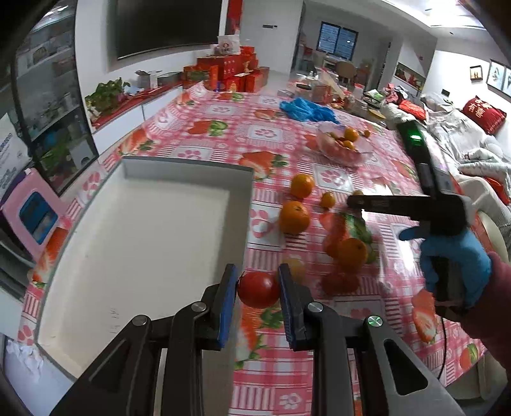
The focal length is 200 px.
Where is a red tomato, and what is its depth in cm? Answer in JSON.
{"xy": [258, 289], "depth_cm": 10.7}
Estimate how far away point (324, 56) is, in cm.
368.7
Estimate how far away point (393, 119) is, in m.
1.767
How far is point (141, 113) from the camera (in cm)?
130.3
